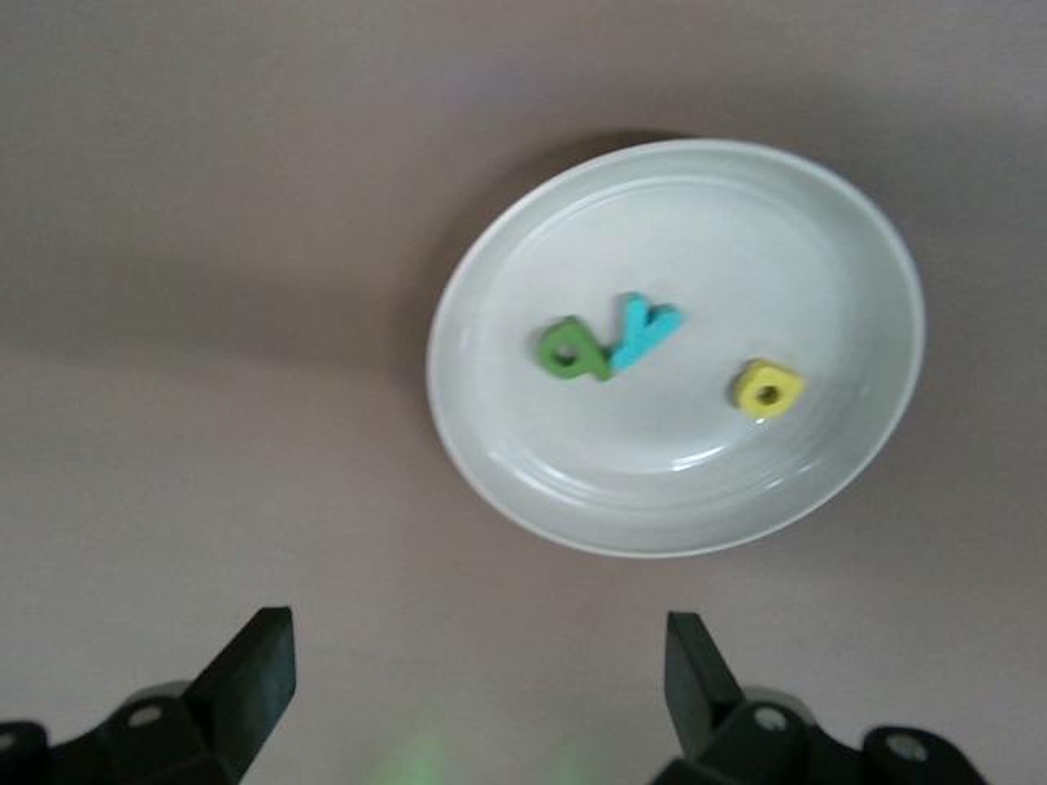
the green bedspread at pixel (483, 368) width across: not visible
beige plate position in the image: (540, 491)
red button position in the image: not visible
